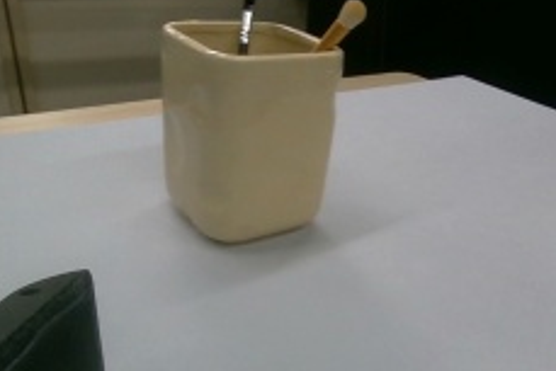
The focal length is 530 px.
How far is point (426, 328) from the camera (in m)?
0.269
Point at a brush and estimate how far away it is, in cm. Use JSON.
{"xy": [350, 13], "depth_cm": 27.2}
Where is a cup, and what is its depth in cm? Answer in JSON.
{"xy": [248, 103], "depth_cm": 25.9}
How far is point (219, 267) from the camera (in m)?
0.293
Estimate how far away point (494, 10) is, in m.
1.206
